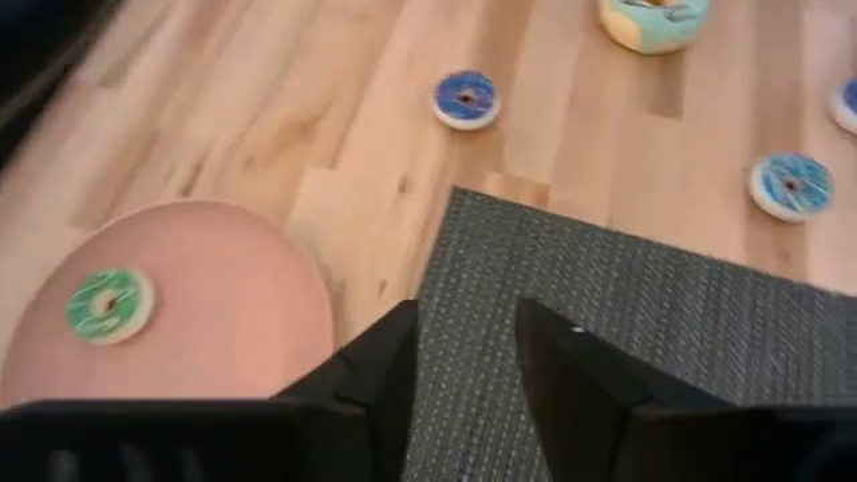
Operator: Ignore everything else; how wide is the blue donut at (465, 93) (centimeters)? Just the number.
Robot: 4.6
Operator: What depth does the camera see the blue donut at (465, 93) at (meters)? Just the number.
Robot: 0.322
